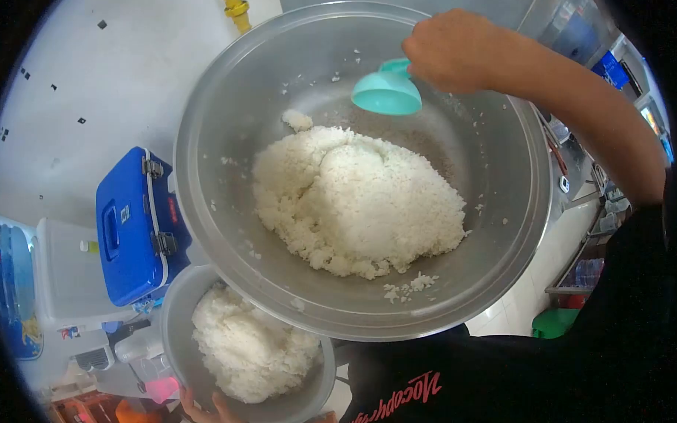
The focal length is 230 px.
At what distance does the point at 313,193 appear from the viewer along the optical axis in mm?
339

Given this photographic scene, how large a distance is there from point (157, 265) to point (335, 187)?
34.0cm

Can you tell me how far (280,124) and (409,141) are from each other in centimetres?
26.6

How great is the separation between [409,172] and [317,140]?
0.15m

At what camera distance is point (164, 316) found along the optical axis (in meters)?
0.32

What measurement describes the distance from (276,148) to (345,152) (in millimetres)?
121

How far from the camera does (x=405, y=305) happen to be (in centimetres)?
20.4

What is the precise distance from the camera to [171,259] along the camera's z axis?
0.33m

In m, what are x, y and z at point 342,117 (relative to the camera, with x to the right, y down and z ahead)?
(0.008, -0.200, 0.453)

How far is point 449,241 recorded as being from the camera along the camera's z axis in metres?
0.33

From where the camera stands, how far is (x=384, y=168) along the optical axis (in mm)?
319

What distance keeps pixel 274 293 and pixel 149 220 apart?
0.33m

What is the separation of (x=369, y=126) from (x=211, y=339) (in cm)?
52.9

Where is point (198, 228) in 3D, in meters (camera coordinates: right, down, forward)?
(-0.145, 0.016, 0.204)

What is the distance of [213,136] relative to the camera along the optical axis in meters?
0.27

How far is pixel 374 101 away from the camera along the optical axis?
11.32 inches

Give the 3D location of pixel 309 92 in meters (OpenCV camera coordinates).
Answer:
(-0.060, -0.249, 0.427)

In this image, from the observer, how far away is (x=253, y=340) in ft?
1.07
